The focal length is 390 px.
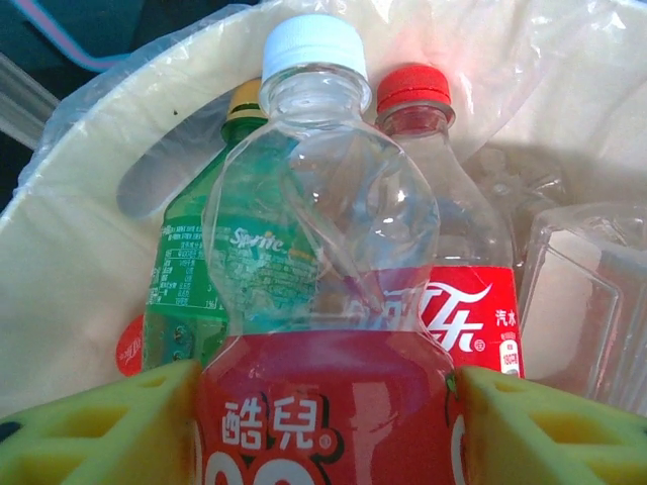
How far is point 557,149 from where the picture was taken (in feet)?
0.52

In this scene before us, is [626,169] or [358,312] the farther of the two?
[626,169]

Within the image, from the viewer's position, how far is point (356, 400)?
0.07 m

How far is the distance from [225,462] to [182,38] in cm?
13.0

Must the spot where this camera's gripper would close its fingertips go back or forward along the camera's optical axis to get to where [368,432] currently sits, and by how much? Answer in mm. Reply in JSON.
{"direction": "back", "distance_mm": 25}

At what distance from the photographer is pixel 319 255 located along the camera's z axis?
82mm

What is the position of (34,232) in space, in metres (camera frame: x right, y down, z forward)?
(-0.095, -0.003, 0.129)

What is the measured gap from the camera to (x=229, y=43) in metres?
0.14

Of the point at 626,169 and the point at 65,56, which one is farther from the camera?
the point at 65,56

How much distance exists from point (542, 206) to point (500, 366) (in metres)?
0.09

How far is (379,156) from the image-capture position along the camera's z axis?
92mm

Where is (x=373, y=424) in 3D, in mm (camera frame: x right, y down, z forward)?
(9, 32, 68)

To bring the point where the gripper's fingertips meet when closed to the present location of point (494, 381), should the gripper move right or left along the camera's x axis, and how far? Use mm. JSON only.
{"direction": "right", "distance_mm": 34}

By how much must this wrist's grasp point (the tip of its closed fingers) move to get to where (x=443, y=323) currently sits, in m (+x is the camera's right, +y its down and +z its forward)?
(0.034, -0.010, 0.022)

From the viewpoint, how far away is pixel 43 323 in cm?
13.6

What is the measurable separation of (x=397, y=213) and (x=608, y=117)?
0.343 ft

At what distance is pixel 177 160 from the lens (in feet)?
0.53

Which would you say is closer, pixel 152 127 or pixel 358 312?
pixel 358 312

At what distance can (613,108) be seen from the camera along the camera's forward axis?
134 millimetres

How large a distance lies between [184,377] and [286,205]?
0.140ft

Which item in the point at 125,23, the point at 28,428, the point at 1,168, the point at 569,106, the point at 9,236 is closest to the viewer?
the point at 28,428

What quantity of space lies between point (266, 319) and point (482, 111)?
5.29 inches

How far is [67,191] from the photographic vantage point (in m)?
0.13

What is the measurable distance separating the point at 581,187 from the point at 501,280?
0.08m

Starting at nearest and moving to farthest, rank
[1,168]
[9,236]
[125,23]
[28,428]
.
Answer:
[28,428] < [9,236] < [125,23] < [1,168]

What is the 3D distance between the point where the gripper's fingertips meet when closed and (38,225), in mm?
109

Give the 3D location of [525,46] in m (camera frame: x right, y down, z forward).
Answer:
(0.070, -0.067, 0.135)
